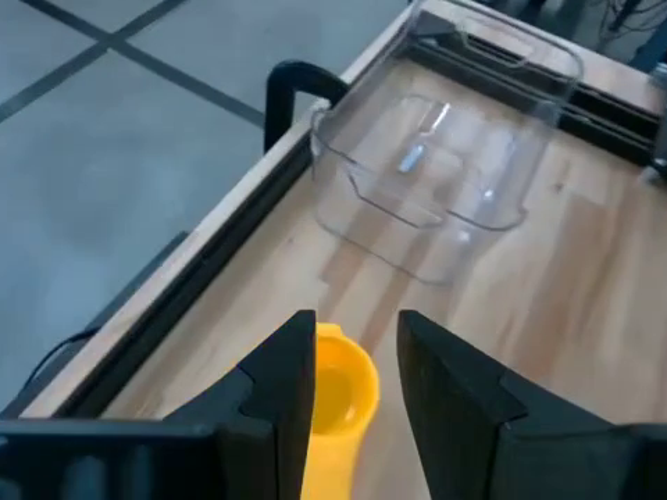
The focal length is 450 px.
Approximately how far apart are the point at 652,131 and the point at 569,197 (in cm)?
15.3

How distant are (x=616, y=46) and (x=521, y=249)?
206.8cm

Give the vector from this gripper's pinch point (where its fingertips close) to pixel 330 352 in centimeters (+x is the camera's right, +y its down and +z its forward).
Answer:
(-1.0, 5.2, 20.8)

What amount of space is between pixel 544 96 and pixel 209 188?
44.99 inches

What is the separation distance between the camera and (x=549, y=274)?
417mm

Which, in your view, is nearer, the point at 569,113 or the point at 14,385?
the point at 569,113

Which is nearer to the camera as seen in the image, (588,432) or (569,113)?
(588,432)

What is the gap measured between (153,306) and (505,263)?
0.306 m

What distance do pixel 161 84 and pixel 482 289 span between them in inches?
65.49

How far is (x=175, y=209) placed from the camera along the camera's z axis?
140.8 centimetres

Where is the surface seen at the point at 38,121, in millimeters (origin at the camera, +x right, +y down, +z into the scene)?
(-1032, -449, 1531)

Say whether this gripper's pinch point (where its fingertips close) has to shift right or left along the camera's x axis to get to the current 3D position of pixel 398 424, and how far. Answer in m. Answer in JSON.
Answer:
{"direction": "right", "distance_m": 0.040}

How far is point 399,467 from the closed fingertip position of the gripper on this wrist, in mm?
246

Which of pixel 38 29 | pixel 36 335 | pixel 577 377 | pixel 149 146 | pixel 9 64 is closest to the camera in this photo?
pixel 577 377

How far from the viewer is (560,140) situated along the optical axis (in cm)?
51.7

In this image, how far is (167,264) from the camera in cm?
36.3

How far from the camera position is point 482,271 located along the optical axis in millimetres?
409

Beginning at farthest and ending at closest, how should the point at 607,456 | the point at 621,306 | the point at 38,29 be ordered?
the point at 38,29 → the point at 621,306 → the point at 607,456

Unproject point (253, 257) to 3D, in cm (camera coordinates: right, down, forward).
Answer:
(-6.9, 0.7, 38.5)

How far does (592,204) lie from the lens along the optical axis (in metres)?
0.471

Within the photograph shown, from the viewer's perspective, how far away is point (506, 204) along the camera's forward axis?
1.495 ft

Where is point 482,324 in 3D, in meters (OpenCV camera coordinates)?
(0.125, 0.063, 0.381)

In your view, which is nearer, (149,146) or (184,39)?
(149,146)

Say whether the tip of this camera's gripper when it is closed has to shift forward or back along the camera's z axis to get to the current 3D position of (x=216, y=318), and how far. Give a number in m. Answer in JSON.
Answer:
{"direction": "forward", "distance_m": 0.242}

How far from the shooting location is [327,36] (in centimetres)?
198.3

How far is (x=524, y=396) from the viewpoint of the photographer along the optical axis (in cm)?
6.6

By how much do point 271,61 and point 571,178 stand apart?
161.7 cm
